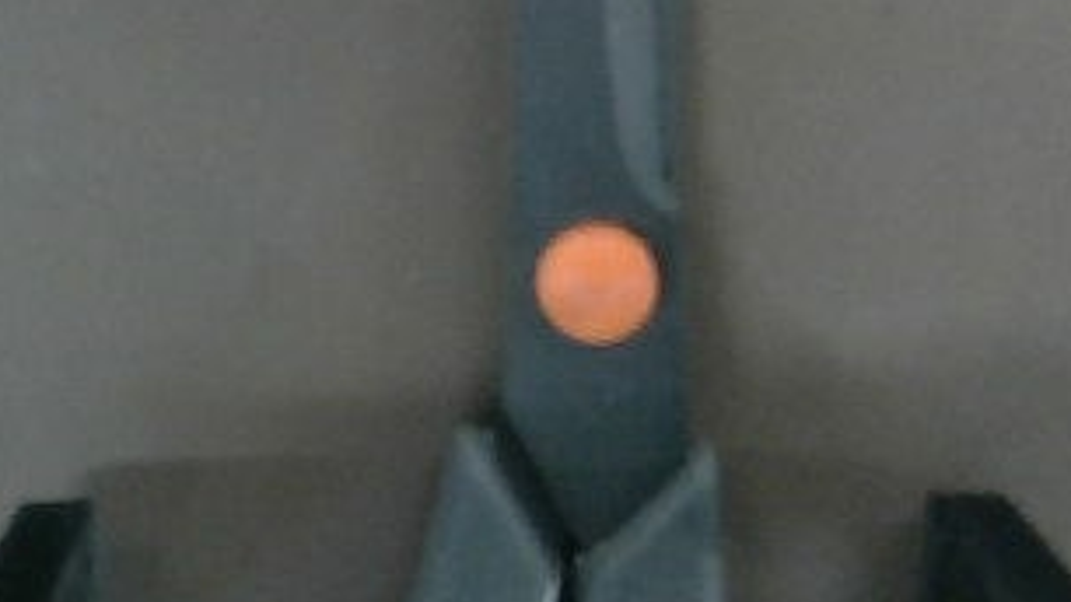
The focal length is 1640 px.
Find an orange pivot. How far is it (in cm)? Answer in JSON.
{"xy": [596, 278], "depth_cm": 13.5}
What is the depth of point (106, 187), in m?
0.14
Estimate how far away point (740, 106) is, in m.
0.14
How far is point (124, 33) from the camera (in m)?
0.14
